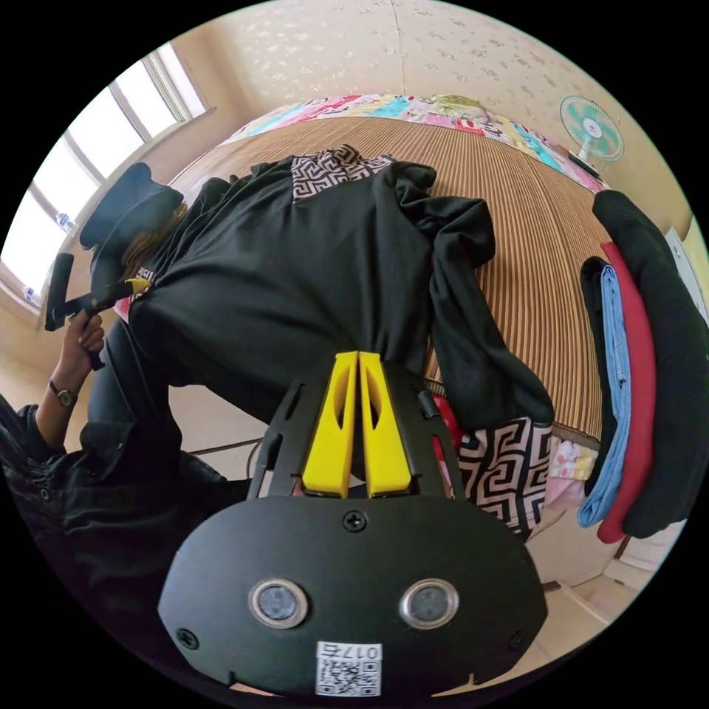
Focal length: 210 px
<question>The surface at (x=390, y=470) or the surface at (x=537, y=300): which one is farther away from the camera?</question>
<answer>The surface at (x=537, y=300).</answer>
<question>The surface at (x=407, y=421) or the surface at (x=332, y=529): which one is farther away from the camera?</question>
<answer>The surface at (x=407, y=421).</answer>
<question>The surface at (x=425, y=453) or the surface at (x=443, y=503): which one is farther away from the camera?</question>
<answer>The surface at (x=425, y=453).</answer>
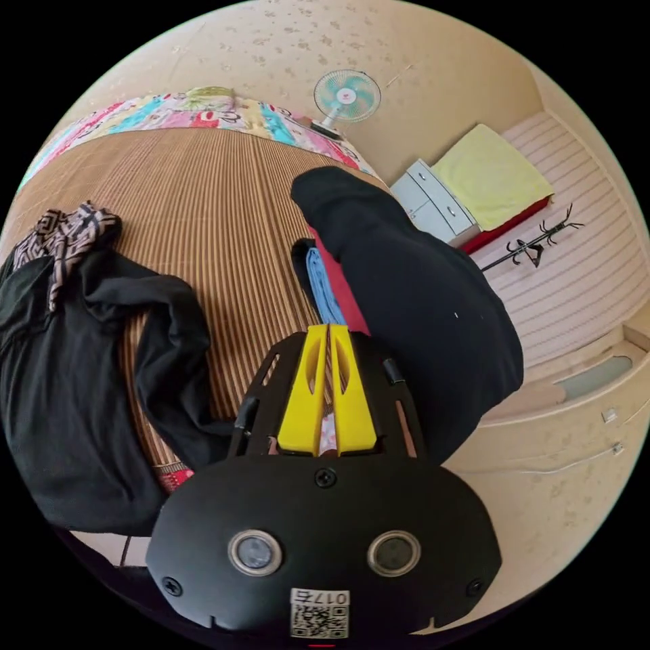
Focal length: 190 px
<question>The surface at (x=288, y=233) or the surface at (x=393, y=422): which one is farther away from the camera?</question>
<answer>The surface at (x=288, y=233).</answer>
<question>The surface at (x=202, y=414) or the surface at (x=471, y=225): which one is farther away from the camera?</question>
<answer>The surface at (x=471, y=225).</answer>
<question>The surface at (x=307, y=168) or the surface at (x=226, y=293): which one is farther away from the camera?</question>
<answer>The surface at (x=307, y=168).</answer>
